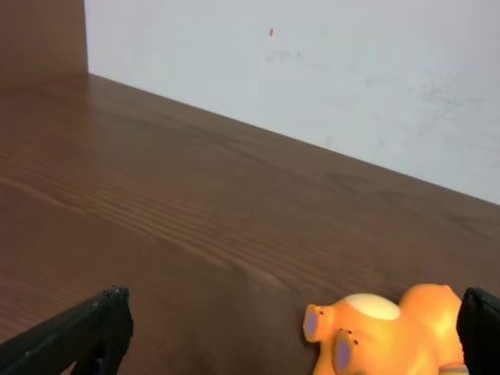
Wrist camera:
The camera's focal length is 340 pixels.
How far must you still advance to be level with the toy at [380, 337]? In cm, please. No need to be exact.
8
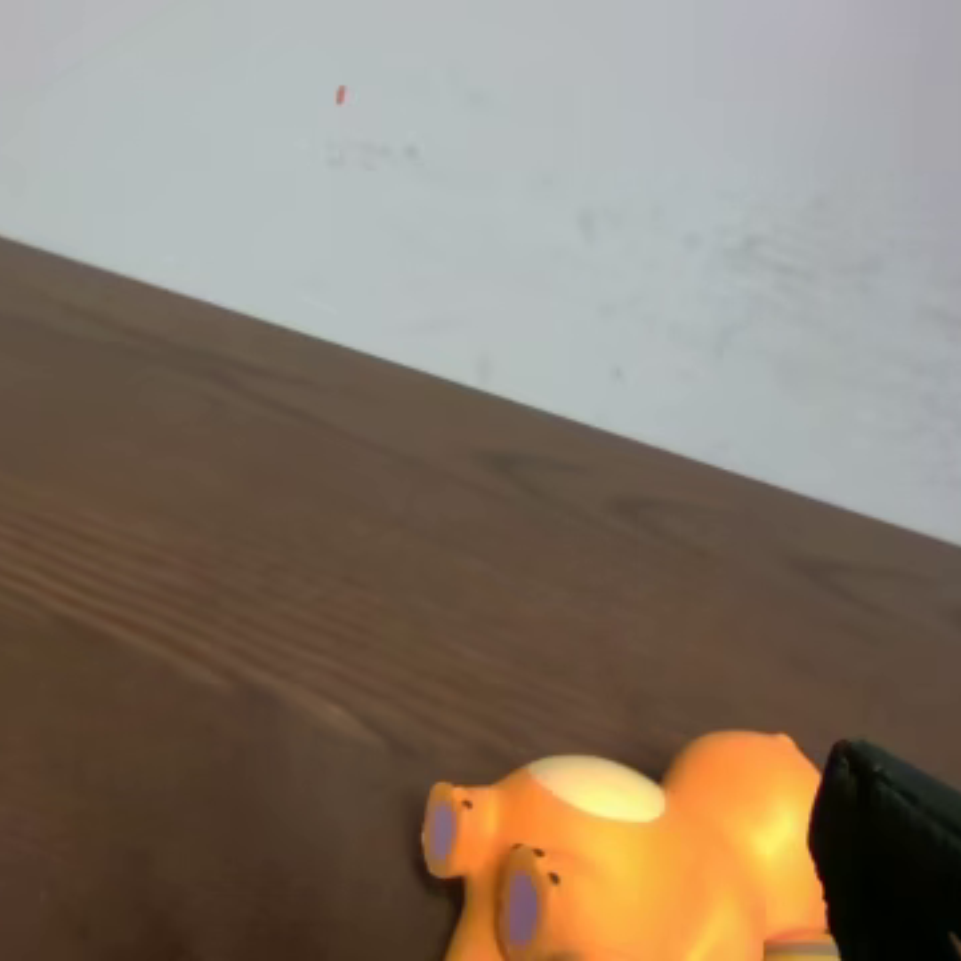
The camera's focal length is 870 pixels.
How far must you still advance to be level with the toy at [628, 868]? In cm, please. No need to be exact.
8
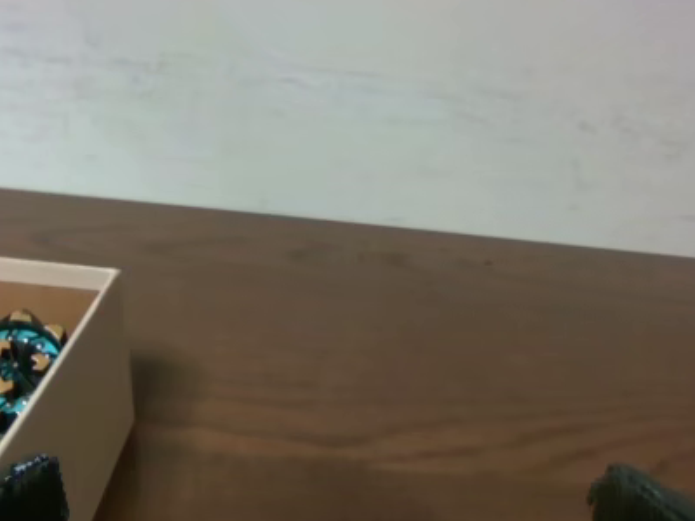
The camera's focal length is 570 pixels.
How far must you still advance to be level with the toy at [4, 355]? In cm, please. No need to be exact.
12
